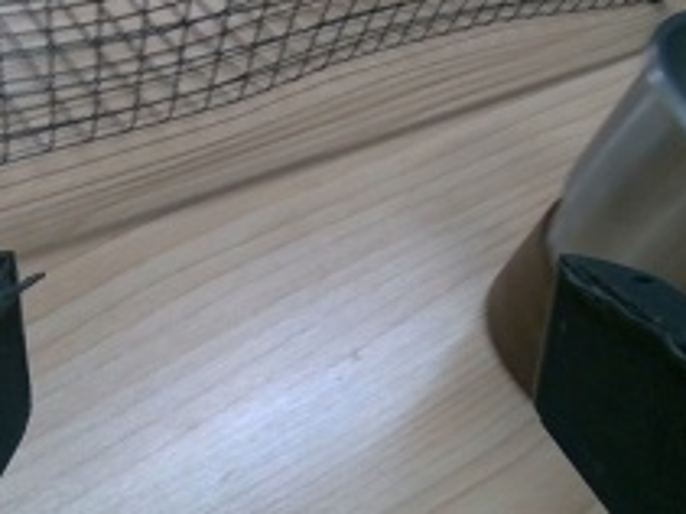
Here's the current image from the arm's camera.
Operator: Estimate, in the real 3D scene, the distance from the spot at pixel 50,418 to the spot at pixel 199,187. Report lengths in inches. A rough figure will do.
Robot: about 3 inches
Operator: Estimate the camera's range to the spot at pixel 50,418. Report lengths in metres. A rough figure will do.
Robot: about 0.15 metres
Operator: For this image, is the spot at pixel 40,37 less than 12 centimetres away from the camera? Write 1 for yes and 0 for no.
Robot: 0
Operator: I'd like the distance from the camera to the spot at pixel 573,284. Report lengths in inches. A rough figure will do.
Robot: about 4 inches
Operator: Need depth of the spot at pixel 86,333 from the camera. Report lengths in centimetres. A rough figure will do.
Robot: about 17 centimetres
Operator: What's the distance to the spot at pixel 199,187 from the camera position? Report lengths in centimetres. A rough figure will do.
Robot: about 22 centimetres
